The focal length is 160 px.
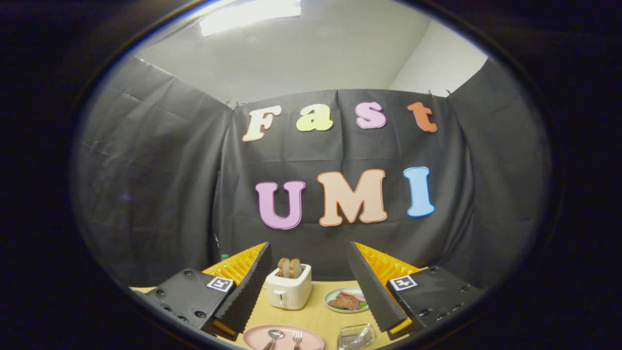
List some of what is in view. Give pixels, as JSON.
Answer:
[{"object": "pink plate", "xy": [255, 336]}, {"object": "wire holder", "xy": [355, 336]}]

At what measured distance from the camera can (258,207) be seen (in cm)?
85.8

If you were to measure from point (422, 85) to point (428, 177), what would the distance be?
1.207 metres

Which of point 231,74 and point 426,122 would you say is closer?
point 426,122

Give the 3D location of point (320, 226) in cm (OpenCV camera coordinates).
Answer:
(3.2, 26.3, 78.1)

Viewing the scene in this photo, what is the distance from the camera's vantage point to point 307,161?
878 mm

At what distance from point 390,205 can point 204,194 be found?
3.544 ft

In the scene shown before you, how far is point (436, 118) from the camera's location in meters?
0.787

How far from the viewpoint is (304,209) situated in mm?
814

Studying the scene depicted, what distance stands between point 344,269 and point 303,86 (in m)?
2.343

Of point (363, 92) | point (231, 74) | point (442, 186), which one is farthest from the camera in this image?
point (231, 74)

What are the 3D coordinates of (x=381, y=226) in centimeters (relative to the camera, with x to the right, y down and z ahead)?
(34.0, 26.2, 72.8)

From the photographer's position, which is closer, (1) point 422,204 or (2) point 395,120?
(1) point 422,204

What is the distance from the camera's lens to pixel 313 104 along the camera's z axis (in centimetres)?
99.4

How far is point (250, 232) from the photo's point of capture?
826 mm

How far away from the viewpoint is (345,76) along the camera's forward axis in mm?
1654

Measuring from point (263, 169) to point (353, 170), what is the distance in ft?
1.682

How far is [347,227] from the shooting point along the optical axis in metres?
0.757
